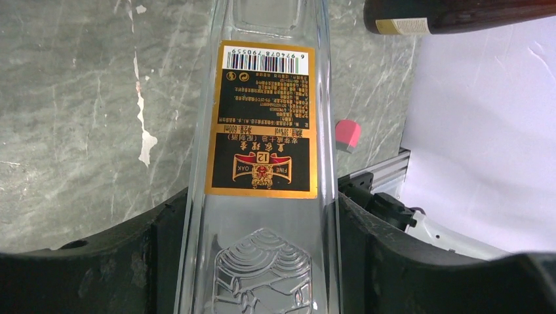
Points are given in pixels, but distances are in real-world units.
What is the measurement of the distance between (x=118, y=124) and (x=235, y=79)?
19.7 centimetres

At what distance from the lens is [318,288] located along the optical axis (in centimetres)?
11.3

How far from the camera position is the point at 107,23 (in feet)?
0.79

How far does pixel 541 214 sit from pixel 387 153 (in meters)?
0.32

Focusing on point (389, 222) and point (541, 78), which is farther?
point (541, 78)

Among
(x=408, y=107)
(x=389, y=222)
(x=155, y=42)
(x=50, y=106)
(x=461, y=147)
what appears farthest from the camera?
(x=408, y=107)

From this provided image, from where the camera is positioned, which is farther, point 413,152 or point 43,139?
point 413,152

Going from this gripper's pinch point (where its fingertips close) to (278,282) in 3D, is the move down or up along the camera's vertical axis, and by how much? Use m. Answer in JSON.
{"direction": "down", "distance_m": 0.031}

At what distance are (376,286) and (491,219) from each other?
0.74 metres

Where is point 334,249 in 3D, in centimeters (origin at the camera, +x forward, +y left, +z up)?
(11.6, -2.3, -3.7)

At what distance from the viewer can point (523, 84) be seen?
55.1 cm

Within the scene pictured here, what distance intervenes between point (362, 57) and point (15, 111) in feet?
1.54

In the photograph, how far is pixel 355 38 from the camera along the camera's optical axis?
46.4 centimetres

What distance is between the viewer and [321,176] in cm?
11.8

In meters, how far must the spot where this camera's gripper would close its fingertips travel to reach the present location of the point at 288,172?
0.04

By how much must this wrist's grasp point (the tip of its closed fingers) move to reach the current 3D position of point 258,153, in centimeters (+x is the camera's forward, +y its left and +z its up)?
(-3.4, 0.1, 2.0)

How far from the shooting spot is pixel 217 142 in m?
0.12

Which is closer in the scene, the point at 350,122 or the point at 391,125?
the point at 350,122

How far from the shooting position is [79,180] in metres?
0.26

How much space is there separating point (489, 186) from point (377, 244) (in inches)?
28.03

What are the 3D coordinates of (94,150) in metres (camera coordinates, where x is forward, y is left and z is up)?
(0.262, 0.171, 0.008)

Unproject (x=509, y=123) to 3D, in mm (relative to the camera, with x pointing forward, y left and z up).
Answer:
(578, -481, 74)

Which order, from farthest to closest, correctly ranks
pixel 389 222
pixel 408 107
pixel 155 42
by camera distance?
pixel 408 107
pixel 389 222
pixel 155 42

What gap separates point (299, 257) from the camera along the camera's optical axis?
0.11 meters

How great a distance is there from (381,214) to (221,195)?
41.3cm

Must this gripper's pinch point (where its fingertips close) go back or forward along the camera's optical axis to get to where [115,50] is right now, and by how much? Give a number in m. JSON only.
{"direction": "forward", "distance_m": 0.100}

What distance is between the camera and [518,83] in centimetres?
55.6
